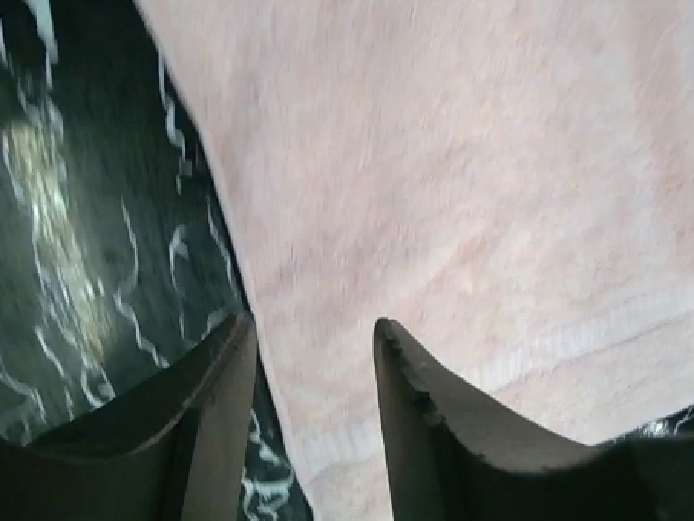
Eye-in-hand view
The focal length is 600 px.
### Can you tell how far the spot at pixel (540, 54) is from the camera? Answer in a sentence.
Its depth is about 0.255m.

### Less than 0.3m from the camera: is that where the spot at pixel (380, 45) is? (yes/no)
yes

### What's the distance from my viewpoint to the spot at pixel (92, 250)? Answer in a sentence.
The depth is 0.228m.

